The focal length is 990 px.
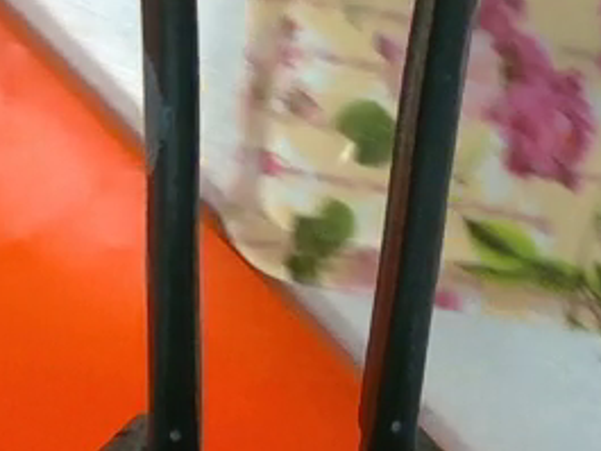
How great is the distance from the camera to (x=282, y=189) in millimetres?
308

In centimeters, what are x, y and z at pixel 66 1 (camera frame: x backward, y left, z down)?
(-29.4, 6.8, -6.5)

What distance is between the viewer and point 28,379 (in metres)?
0.339

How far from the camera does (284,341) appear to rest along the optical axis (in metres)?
0.328

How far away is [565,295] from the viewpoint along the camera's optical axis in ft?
1.019

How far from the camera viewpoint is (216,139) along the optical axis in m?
0.306

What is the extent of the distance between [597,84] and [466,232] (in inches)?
2.30

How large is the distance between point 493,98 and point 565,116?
22 millimetres

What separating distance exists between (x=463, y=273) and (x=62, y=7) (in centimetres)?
14.6

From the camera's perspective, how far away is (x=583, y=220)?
1.005 feet

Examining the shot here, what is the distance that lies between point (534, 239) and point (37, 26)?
0.164m

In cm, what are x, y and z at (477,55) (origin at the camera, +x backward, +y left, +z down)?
(-29.0, -5.1, -4.8)

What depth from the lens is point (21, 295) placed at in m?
0.327

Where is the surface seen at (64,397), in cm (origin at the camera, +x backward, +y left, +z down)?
(-34.1, 8.2, 6.1)

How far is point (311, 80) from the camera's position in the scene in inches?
11.65

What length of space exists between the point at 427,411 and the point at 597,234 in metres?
0.083

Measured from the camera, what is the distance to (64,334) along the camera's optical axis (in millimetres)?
332

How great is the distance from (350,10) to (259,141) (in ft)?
0.155
